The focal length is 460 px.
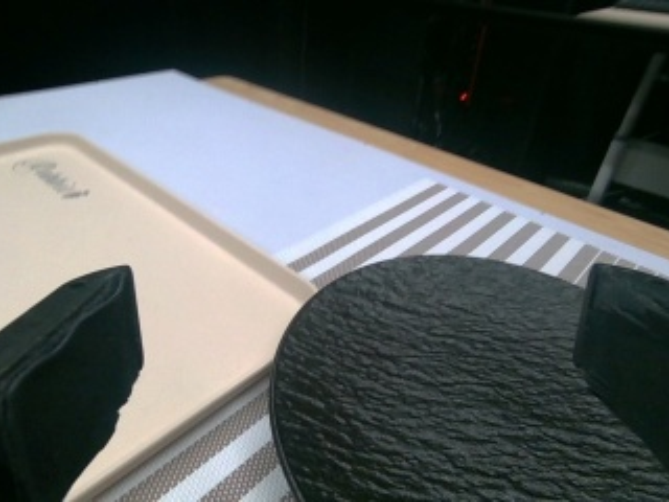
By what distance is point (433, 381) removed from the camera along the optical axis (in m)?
0.225

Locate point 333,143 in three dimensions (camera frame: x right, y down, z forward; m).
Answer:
(-0.002, -0.119, 0.505)

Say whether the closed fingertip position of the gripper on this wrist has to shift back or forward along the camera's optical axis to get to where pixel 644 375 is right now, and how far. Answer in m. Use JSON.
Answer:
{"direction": "back", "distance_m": 0.039}

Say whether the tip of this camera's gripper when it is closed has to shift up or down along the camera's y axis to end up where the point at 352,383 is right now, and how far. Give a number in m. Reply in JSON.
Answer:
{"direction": "down", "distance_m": 0.057}

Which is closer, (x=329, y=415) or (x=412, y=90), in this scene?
(x=329, y=415)

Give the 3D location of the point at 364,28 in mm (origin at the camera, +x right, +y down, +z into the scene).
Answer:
(114, -854, 1742)

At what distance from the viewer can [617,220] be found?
42.8 cm

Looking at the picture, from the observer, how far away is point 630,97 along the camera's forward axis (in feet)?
4.738

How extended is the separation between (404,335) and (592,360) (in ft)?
0.550

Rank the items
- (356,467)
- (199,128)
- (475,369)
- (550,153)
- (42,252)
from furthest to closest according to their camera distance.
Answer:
(550,153), (199,128), (42,252), (475,369), (356,467)

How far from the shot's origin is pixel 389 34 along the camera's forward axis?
1755 millimetres

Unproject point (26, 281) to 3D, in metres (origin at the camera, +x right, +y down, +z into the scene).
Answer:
(-0.191, 0.019, 0.272)

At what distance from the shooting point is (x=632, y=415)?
0.075m

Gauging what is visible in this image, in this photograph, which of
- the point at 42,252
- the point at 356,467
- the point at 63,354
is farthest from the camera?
the point at 42,252

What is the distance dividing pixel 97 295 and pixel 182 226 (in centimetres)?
26.9

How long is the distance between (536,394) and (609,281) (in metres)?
0.166

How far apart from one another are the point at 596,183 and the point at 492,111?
1.588 feet

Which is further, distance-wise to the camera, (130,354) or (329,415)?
(329,415)

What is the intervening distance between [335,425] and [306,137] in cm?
38.3

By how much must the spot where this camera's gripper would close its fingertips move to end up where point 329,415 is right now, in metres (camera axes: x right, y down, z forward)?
(-0.007, 0.065, 0.084)

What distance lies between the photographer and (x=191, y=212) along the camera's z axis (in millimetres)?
335

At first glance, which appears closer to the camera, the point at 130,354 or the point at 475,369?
the point at 130,354

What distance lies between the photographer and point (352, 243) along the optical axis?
34.0 cm

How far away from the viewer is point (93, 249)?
0.304 m

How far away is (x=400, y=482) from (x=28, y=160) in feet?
1.408

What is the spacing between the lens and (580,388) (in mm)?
228

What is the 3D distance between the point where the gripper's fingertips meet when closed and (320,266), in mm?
200
